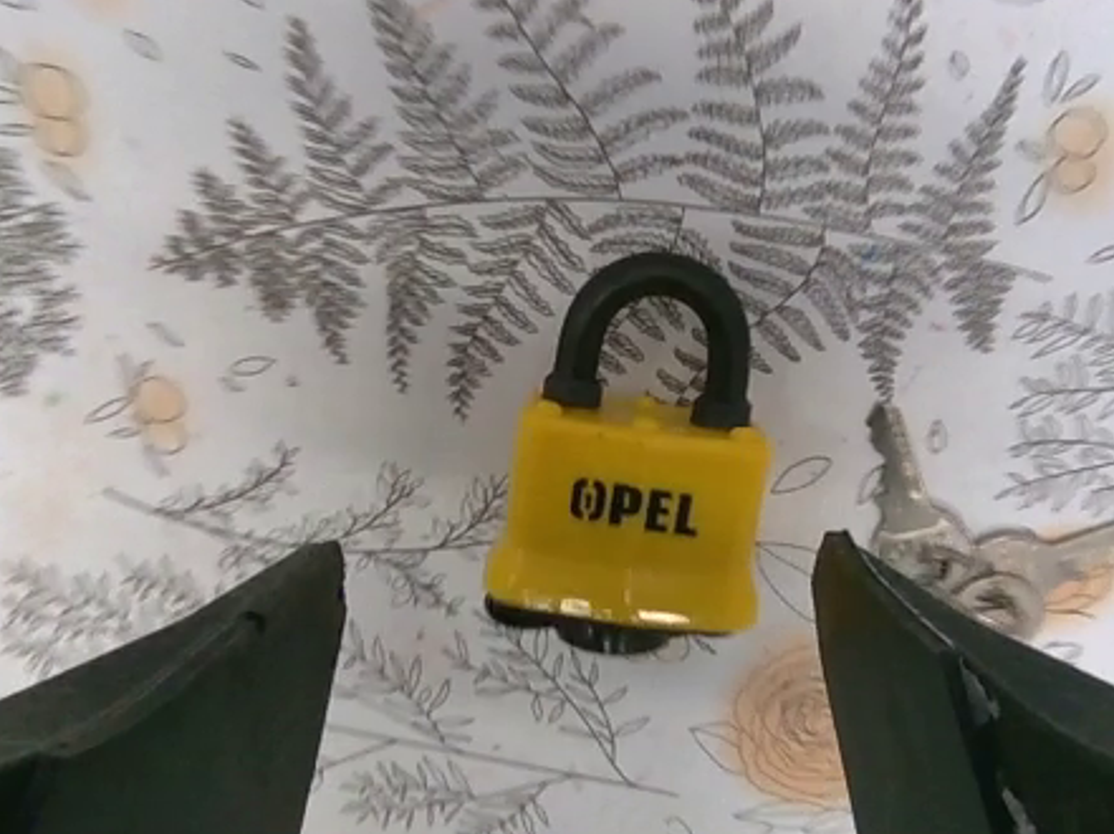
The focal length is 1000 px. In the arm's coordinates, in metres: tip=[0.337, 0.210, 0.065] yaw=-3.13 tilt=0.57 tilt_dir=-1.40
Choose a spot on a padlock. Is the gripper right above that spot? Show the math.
Padlock: pixel (625, 552)
Where the gripper would land: (593, 516)
Offset right in the picture ~ 0.005 m
Offset up in the picture ~ -0.006 m
Picture right, in the arm's axes = (cos(yaw), sin(yaw)) = (cos(-3.13), sin(-3.13)) = (-1.000, -0.012)
Picture up, in the arm's axes = (-sin(yaw), cos(yaw)) = (0.012, -1.000)
Move = offset right * picture right + offset up * picture up = 0.005 * (-1.000, -0.012) + (-0.006) * (0.012, -1.000) = (-0.005, 0.006) m
New position = tip + move = (0.337, 0.210) + (-0.005, 0.006) = (0.332, 0.216) m
Distance to move = sqrt((-0.005)**2 + 0.006**2) = 0.008 m
Lined up (within 0.02 m)? 0.008 < 0.02, so yes
